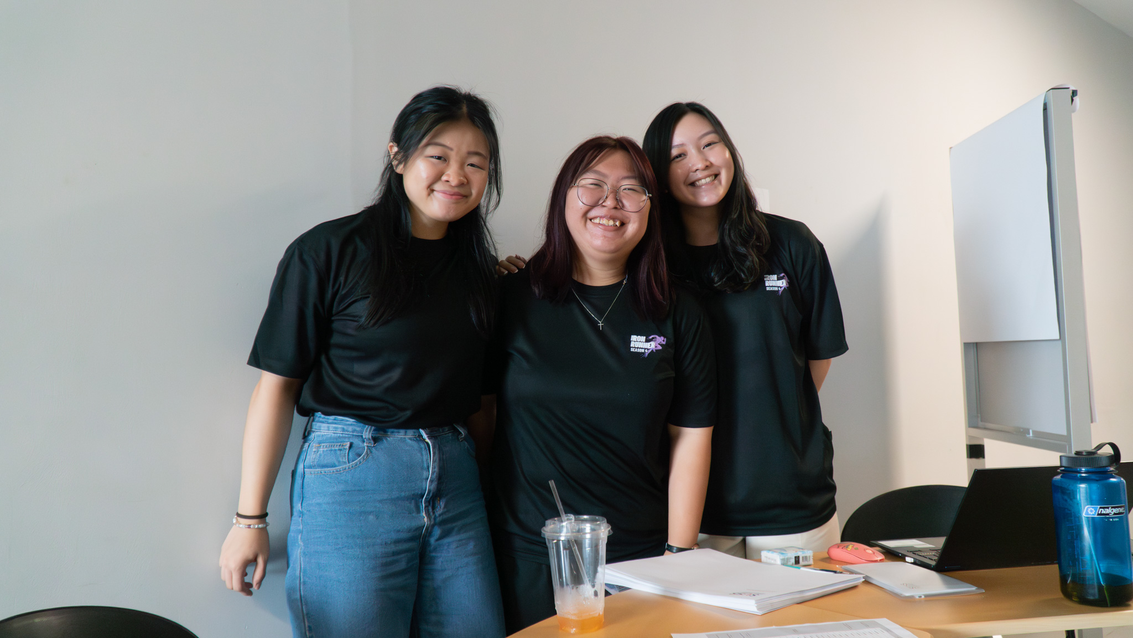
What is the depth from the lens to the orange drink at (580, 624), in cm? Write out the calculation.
Opposite edges: (558, 623), (604, 621)
Actual size across the view ≈ 7.2 cm
Size in the image = sqrt((604 - 558)^2 + (623 - 621)^2) = 46 px
Focal length ≈ 670 px
Distance = focal length * actual size / size in the image = 670 * 7.2 / 46 = 104.9 cm
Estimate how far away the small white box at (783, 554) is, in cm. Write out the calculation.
Opposite edges: (760, 555), (812, 556)
Actual size across the view ≈ 10.7 cm
Size in the image = sqrt((812 - 760)^2 + (556 - 555)^2) = 52 px
Distance = focal length * actual size / size in the image = 670 * 10.7 / 52 = 137.9 cm
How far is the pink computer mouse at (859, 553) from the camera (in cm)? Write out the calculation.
Opposite edges: (827, 554), (883, 554)
Actual size across the view ≈ 11.7 cm
Size in the image = 883 - 827 = 56 px
Distance = focal length * actual size / size in the image = 670 * 11.7 / 56 = 140.0 cm
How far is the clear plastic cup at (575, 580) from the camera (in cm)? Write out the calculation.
Opposite edges: (574, 514), (574, 633)
Actual size across the view ≈ 19.2 cm
Size in the image = 633 - 514 = 119 px
Distance = focal length * actual size / size in the image = 670 * 19.2 / 119 = 108.1 cm
